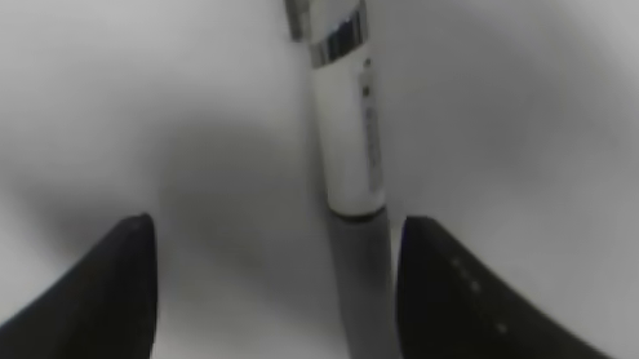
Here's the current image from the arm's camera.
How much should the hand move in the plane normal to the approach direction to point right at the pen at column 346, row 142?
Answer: 0.5 in to the right; 0.9 in up
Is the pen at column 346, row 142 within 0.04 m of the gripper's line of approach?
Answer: yes
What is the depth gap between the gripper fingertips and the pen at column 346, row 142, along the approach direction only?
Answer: 0.2 in
